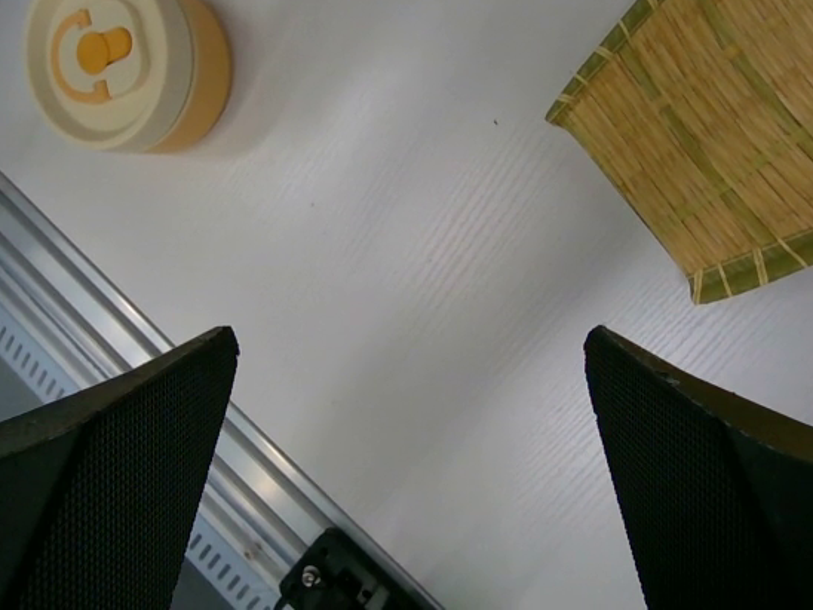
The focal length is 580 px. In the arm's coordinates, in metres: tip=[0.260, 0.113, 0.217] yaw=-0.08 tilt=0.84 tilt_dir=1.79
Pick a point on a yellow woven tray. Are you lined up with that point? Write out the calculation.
Yellow woven tray: at (733, 106)
Spot straight below the gripper: (516, 266)
Error right in the picture ≈ 0.109 m
Error up in the picture ≈ 0.087 m
Picture right, in the arm's axes = (cos(yaw), sin(yaw)) = (cos(-0.08), sin(-0.08)) = (0.997, -0.080)
Picture up, in the arm's axes = (-sin(yaw), cos(yaw)) = (0.080, 0.997)
Move = error right · picture right + error up · picture up = 0.109 · (0.997, -0.080) + 0.087 · (0.080, 0.997) = (0.116, 0.078) m
Goal = tip + move = (0.260, 0.113) + (0.116, 0.078) = (0.376, 0.191) m
Length of the move = √(0.116² + 0.078²) = 0.140 m
Lined up (within 0.02 m)? 0.140 ≥ 0.02, so no
